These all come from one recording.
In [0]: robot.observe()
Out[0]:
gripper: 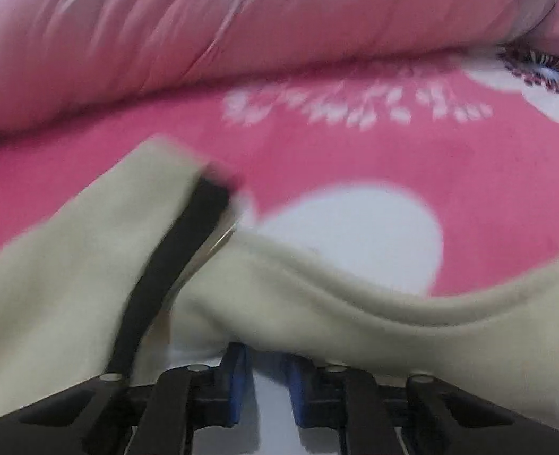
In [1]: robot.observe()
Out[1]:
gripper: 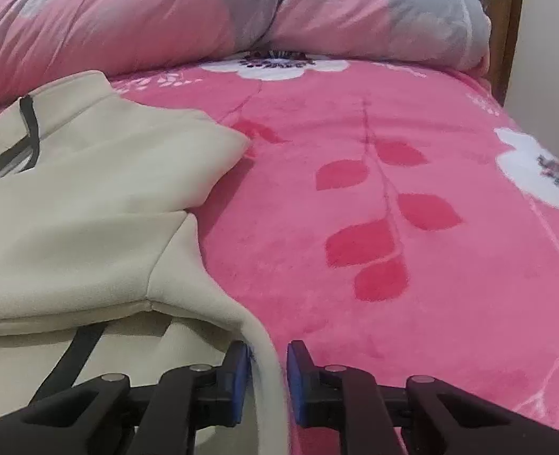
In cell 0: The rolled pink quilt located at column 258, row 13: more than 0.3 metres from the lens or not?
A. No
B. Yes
A

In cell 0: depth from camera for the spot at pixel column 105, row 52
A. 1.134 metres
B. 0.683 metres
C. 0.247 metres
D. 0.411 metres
C

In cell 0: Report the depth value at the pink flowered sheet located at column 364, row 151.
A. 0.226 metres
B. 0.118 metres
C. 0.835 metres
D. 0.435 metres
A

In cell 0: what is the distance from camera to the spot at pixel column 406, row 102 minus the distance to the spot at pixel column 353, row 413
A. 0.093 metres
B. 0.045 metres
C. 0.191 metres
C

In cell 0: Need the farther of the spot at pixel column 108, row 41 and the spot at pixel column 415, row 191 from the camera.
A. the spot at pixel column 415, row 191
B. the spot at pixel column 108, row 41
B

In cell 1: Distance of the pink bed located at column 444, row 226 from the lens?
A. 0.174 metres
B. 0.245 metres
B

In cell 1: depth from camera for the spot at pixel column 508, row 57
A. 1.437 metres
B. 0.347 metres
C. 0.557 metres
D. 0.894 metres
A

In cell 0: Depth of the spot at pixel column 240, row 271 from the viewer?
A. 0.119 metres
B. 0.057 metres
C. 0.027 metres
A

